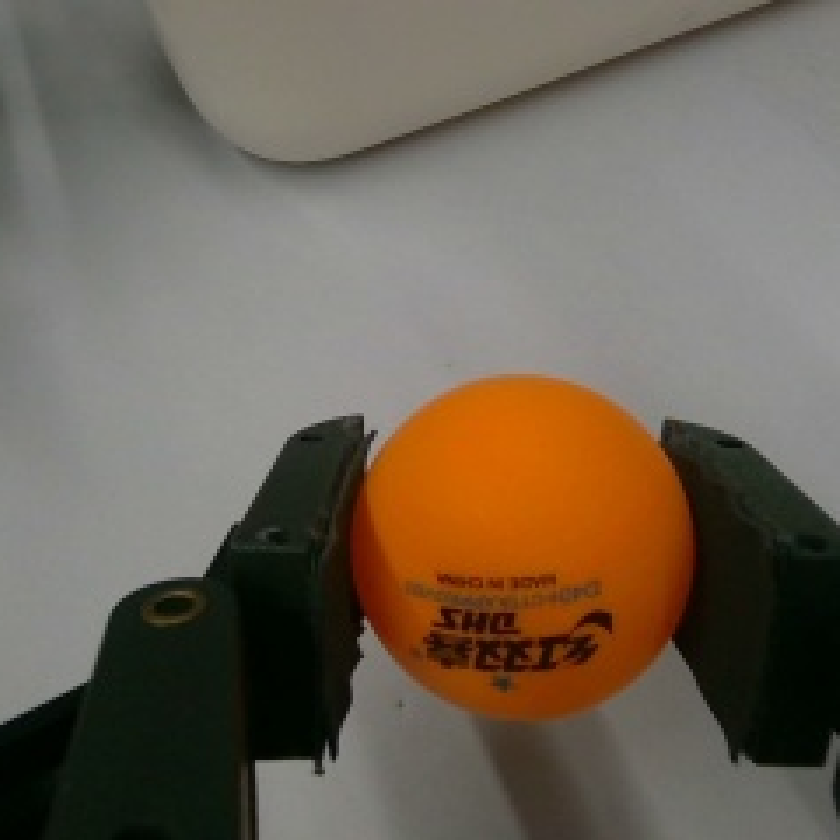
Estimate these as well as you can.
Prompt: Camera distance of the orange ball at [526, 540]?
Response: 0.061 meters

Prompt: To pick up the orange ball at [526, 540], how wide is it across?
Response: 0.031 meters

